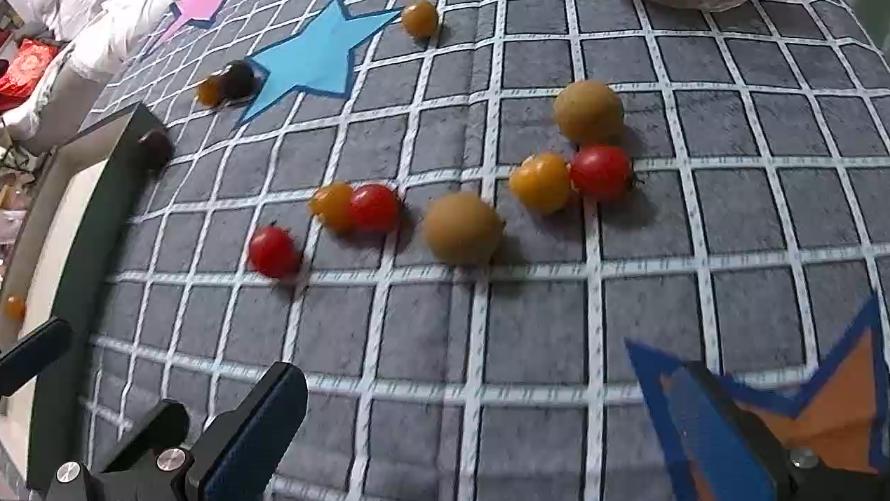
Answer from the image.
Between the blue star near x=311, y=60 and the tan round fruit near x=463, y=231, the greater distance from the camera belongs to the blue star.
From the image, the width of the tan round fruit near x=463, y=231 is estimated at 0.027 metres.
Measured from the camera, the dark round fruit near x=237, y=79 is 0.235 metres away.
